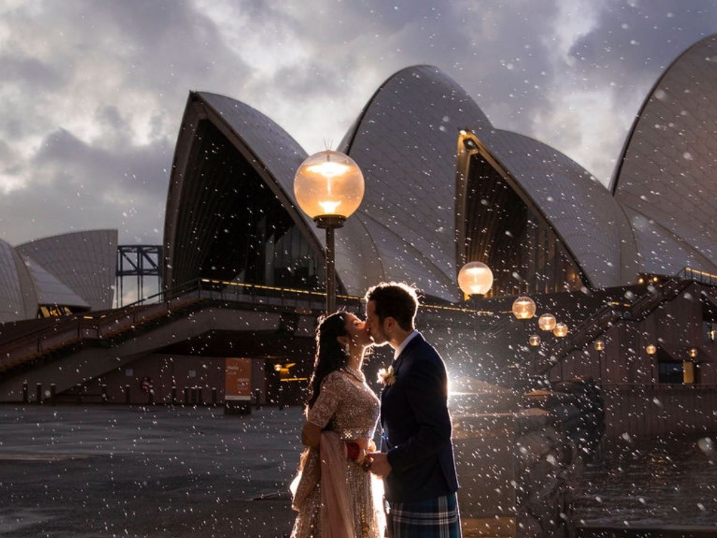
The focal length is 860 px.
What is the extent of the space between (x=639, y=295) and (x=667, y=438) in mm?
11449

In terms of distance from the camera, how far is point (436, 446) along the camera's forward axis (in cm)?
286

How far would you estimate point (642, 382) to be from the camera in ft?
92.4

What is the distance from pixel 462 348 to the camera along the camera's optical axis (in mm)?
25743

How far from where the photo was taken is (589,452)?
54.3ft

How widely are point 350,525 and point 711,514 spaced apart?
394 inches

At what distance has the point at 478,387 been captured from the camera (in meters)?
5.53

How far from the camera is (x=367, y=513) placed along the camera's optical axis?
10.4 feet

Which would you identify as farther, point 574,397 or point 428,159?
point 428,159

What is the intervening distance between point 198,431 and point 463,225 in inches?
1223

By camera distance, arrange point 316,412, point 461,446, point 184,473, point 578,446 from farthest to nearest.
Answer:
point 578,446 → point 184,473 → point 461,446 → point 316,412

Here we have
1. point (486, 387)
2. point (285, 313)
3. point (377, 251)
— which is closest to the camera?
point (486, 387)

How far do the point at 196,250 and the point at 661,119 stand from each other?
81.7 ft

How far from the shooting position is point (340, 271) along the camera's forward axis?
3737 centimetres

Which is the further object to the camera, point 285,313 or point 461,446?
point 285,313

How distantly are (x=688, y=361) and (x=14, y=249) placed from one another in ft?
112

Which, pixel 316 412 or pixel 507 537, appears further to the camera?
pixel 507 537

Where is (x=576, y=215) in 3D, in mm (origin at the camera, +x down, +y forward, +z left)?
(-2421, 39108, -9854)

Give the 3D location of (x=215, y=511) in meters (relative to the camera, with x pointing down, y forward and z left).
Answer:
(1.64, 5.78, 0.96)

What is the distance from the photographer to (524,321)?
94.8 ft

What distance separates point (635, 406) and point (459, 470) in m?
18.0

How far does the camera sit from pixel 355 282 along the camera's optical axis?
3816cm

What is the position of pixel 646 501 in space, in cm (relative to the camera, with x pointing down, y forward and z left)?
(344, 1282, -426)
